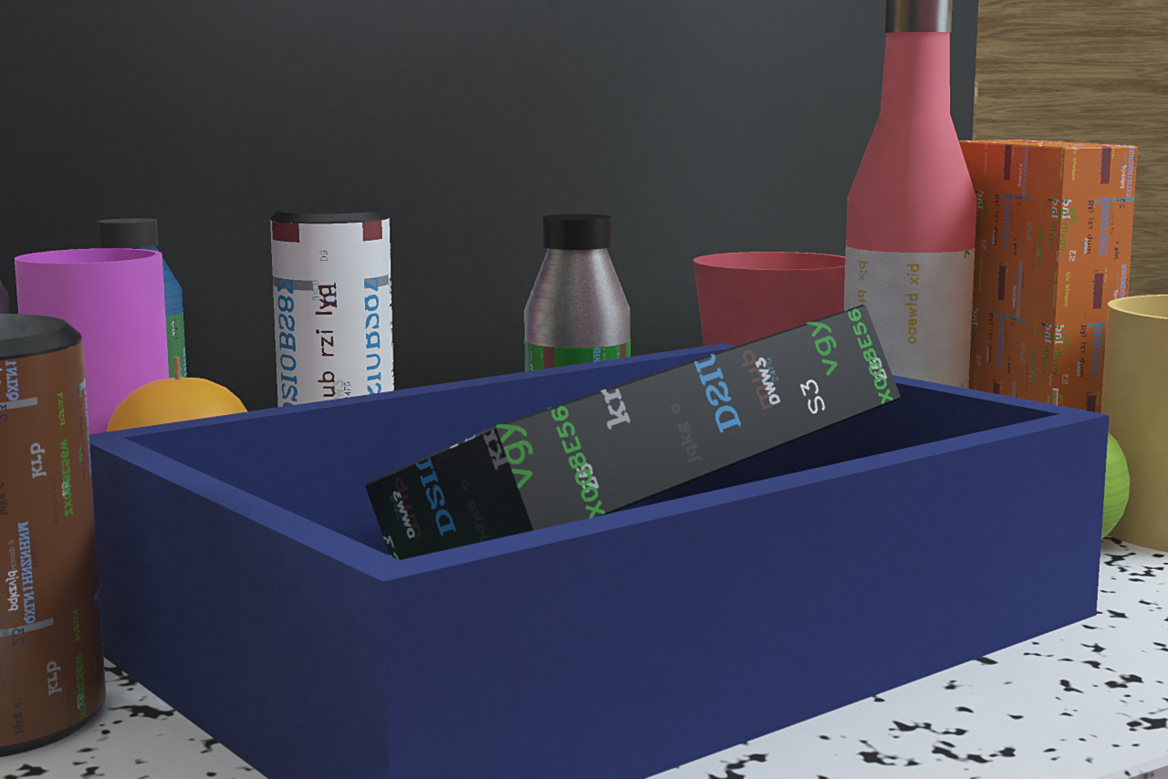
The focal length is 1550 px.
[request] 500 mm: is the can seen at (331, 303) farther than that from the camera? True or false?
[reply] true
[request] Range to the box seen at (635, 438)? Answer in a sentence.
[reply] The range from the camera to the box seen at (635, 438) is 497 mm.
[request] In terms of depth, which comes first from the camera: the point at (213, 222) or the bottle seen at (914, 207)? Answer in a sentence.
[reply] Of the point at (213, 222) and the bottle seen at (914, 207), the lower depth value goes to the bottle seen at (914, 207).
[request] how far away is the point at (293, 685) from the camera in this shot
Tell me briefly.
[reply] The point at (293, 685) sits 416 mm from the camera.
